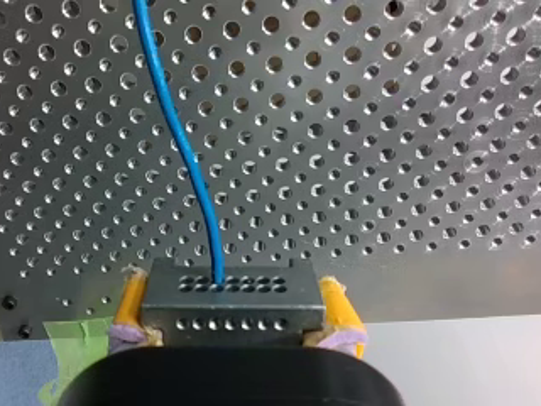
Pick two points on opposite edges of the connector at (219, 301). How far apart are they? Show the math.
Real span ~ 4.1 cm
Edge pixels: (142, 301), (322, 301)
Span in pixels = 322 - 142 = 180 px
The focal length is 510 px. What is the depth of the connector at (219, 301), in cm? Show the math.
Distance = focal length * real span / span in pixels = 510 * 4.1 / 180 = 11.6 cm
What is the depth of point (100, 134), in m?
0.298
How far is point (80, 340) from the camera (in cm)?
40.2
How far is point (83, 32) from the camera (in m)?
0.266
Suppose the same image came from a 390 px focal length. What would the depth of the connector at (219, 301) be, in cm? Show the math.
Distance = focal length * real span / span in pixels = 390 * 4.1 / 180 = 8.9 cm
